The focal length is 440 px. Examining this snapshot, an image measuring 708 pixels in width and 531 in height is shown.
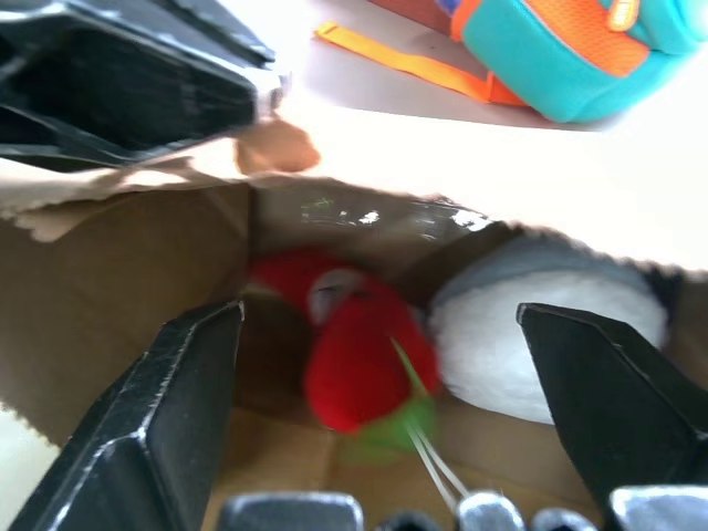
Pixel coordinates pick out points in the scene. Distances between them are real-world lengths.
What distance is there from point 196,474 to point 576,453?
6.8cm

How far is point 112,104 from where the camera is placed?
0.067m

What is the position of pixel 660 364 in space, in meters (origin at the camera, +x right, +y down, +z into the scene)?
(0.049, 0.016, 0.068)

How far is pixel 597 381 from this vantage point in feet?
0.248

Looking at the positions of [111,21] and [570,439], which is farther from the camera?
[570,439]

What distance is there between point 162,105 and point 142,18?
0.012 m

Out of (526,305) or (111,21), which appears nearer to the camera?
(111,21)

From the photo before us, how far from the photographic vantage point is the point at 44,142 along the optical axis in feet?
0.232

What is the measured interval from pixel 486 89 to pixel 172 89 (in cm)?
27.3

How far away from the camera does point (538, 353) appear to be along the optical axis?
9.8 centimetres

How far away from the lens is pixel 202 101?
0.220 ft

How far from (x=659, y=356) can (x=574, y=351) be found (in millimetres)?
15

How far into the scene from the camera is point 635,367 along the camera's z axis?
0.067 meters

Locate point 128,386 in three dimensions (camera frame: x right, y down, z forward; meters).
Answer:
(-0.032, 0.017, 0.062)

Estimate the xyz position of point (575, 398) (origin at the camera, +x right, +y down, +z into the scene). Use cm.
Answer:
(4.3, 2.5, 8.2)

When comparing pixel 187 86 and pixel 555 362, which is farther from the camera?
pixel 555 362

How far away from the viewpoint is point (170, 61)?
0.062 metres

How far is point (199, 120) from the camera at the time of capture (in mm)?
70

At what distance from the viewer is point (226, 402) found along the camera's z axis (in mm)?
83
